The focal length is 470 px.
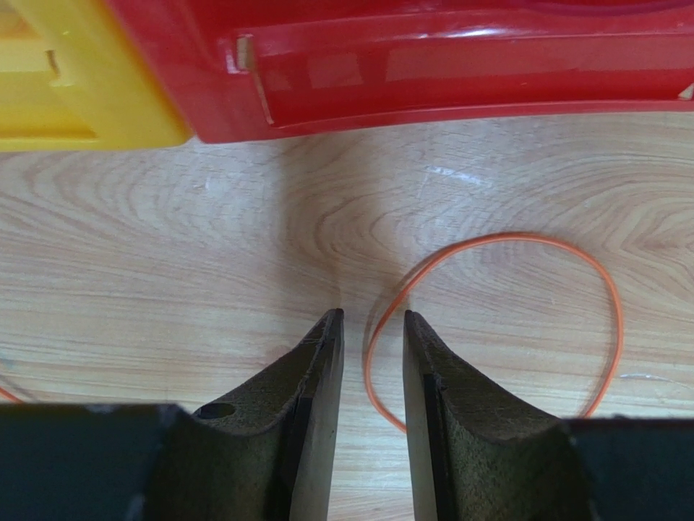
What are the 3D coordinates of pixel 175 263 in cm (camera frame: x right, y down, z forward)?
(-5.1, 0.1, 14.3)

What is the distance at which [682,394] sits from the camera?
7.00 inches

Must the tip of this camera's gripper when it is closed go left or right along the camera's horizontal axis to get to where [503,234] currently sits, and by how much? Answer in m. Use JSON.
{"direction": "right", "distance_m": 0.040}

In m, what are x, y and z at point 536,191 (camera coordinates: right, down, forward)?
(0.057, -0.021, 0.138)

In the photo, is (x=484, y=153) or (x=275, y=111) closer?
(x=275, y=111)

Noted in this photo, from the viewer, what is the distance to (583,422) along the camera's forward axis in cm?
3.2

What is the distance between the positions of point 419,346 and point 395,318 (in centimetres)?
4.6

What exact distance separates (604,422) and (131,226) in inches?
5.26

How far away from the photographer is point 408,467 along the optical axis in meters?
0.187

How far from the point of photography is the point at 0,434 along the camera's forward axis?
33 millimetres

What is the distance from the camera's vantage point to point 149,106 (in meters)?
0.083

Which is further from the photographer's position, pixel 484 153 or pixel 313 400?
pixel 484 153

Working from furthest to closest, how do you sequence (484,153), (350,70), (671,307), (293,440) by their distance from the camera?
1. (671,307)
2. (484,153)
3. (350,70)
4. (293,440)

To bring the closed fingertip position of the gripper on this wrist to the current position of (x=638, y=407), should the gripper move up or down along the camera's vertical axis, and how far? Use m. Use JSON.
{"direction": "down", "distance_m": 0.038}

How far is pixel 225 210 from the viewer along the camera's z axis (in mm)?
136

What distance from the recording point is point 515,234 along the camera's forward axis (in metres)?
0.143

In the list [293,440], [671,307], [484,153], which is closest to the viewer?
[293,440]

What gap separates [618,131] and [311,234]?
94 millimetres

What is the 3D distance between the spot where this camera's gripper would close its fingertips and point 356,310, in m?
0.008

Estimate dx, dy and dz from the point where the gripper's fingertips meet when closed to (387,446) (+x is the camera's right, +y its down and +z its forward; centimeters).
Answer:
(0.7, 5.2, 3.2)

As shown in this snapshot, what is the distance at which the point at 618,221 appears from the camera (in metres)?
0.143

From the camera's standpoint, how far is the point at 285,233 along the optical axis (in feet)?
0.460

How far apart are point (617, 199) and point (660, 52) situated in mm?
67

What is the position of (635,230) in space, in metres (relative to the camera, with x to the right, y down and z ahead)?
(0.093, -0.010, 0.145)

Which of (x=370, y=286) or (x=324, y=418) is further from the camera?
(x=370, y=286)

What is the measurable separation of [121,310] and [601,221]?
0.501 feet

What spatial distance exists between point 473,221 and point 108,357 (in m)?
0.125
